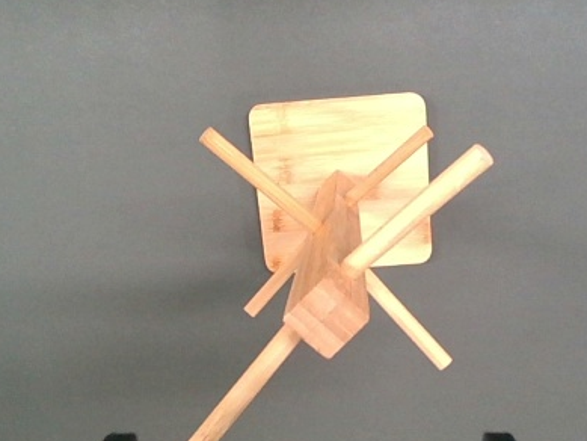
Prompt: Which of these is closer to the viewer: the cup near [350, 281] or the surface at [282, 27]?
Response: no cup in this image

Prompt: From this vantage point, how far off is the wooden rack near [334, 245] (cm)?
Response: 27.8 cm

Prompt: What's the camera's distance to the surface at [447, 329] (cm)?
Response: 58.1 cm

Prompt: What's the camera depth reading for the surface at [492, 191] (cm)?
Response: 55.0 cm

